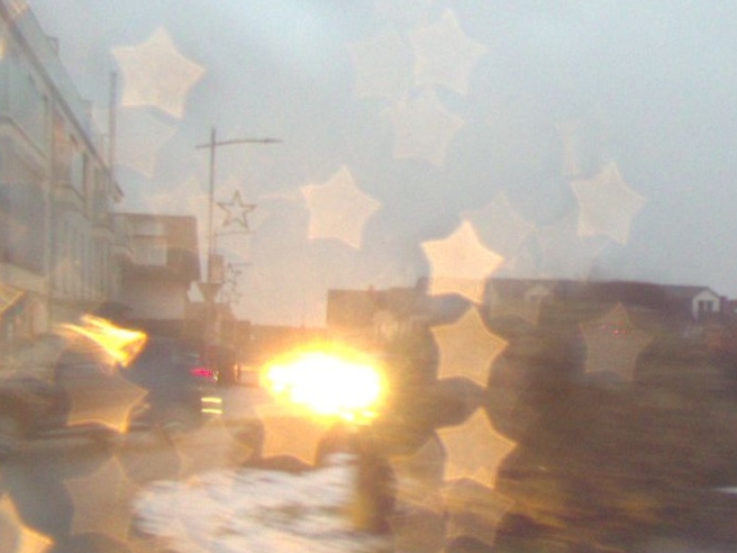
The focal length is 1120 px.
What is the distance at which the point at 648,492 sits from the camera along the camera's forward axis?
6.30m

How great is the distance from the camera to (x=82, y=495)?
11.1m

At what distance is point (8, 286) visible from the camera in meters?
26.1

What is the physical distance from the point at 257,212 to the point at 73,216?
20.1ft

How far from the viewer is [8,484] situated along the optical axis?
12352mm

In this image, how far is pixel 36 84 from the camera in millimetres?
33830

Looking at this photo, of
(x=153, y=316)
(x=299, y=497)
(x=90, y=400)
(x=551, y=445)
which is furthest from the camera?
(x=153, y=316)

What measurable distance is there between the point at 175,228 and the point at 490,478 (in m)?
72.3

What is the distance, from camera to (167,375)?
54.7 ft

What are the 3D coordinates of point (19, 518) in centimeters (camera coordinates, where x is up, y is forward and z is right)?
(-195, 968, -283)

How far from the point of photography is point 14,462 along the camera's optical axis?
1488cm

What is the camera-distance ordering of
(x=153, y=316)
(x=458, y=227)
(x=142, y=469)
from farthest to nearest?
(x=153, y=316)
(x=142, y=469)
(x=458, y=227)

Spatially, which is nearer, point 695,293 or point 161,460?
point 695,293

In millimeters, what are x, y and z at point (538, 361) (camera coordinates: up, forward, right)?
(-473, 6338, 981)

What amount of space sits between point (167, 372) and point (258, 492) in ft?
25.5

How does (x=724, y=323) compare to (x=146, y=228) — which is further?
(x=146, y=228)

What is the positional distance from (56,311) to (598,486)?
33.9m

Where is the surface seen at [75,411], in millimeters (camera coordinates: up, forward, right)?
(-1754, 15489, -3805)

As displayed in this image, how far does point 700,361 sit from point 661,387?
0.52 meters

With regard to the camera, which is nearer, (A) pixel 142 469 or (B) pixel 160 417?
(A) pixel 142 469

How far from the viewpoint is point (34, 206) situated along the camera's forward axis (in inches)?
1183

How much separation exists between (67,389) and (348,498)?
7618 mm

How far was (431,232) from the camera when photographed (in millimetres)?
6753
